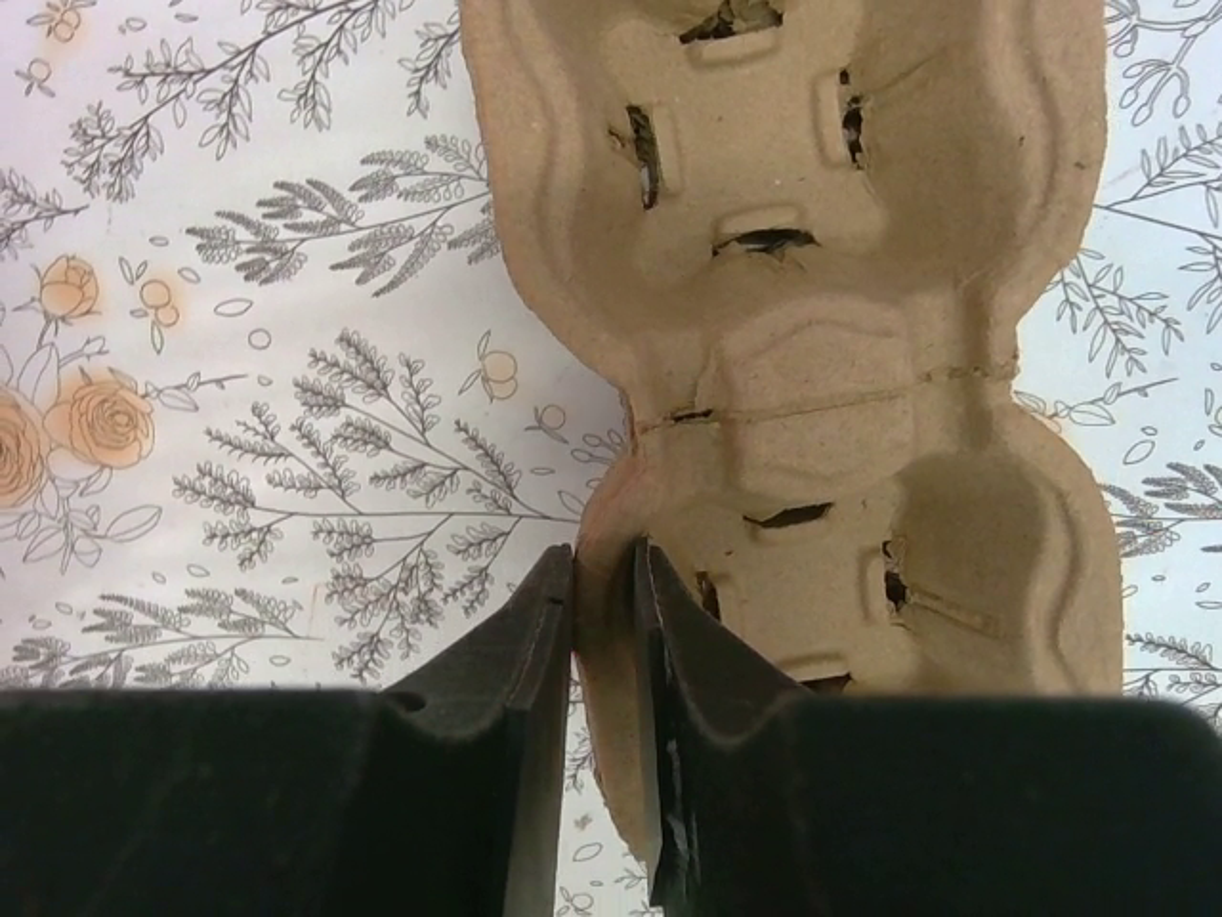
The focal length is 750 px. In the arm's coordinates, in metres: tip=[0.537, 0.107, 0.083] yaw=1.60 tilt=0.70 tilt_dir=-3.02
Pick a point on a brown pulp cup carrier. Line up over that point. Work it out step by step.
Brown pulp cup carrier: pixel (791, 214)
Going straight down, the gripper lands at: (604, 563)
Error right in the picture ≈ 0.039 m
Error up in the picture ≈ 0.071 m
Picture right, in the arm's axes = (cos(yaw), sin(yaw)) = (cos(1.60), sin(1.60)) = (-0.029, 1.000)
Picture up, in the arm's axes = (-sin(yaw), cos(yaw)) = (-1.000, -0.029)
Move = error right × picture right + error up × picture up = 0.039 × (-0.029, 1.000) + 0.071 × (-1.000, -0.029) = (-0.072, 0.037) m
Goal = tip + move = (0.537, 0.107) + (-0.072, 0.037) = (0.465, 0.144) m
Distance to move = √((-0.072)² + 0.037²) = 0.081 m
Already lined up (within 0.02 m)? 0.081 ≥ 0.02, so no
